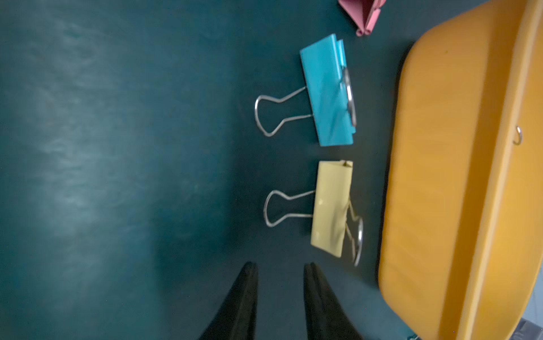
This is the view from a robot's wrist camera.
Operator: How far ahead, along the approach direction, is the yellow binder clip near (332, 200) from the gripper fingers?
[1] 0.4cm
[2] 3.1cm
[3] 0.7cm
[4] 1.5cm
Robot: 2
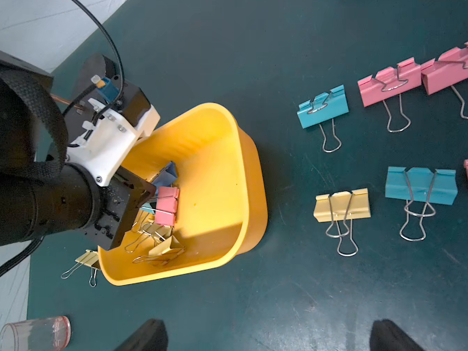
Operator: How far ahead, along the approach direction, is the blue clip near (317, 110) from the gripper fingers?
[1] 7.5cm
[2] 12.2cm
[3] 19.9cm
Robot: 3
